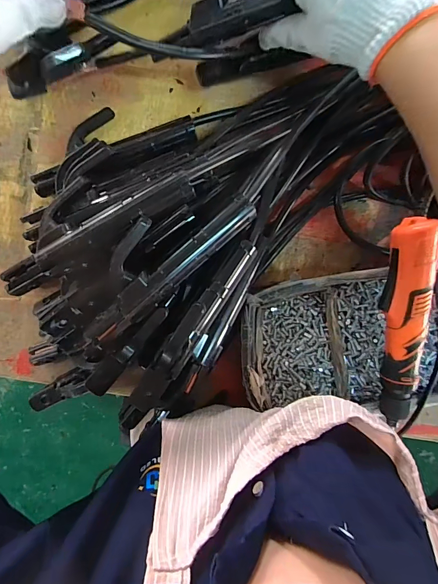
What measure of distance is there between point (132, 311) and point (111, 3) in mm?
344

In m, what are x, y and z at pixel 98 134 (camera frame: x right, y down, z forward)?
(-0.143, -0.184, 0.417)

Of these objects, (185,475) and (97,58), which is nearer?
(185,475)

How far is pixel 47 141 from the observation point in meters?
0.416

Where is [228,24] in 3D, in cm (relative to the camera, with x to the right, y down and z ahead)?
(0.7, -24.4, 33.7)

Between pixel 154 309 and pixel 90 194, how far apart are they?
12.9 centimetres

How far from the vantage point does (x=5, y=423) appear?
117.9 cm

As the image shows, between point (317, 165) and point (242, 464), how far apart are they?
340 mm

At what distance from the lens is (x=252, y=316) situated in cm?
39.9

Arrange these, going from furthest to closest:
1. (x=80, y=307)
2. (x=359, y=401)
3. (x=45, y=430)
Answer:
(x=45, y=430), (x=359, y=401), (x=80, y=307)

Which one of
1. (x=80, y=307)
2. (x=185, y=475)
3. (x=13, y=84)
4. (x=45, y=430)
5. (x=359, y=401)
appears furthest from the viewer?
(x=45, y=430)

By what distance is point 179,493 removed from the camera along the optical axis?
245mm

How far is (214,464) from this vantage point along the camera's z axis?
272 millimetres

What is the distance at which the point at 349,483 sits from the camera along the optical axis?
230mm

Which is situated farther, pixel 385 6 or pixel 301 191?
pixel 301 191

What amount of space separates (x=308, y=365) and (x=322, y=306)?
0.075 m

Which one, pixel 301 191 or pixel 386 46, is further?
pixel 301 191

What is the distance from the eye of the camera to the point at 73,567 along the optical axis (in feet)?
0.614

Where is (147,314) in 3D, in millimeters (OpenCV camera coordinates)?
(-69, 22, 327)

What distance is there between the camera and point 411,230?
363mm

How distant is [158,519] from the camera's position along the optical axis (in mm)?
221

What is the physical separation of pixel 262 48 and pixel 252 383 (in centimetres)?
35.8

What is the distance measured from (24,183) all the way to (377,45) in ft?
1.260
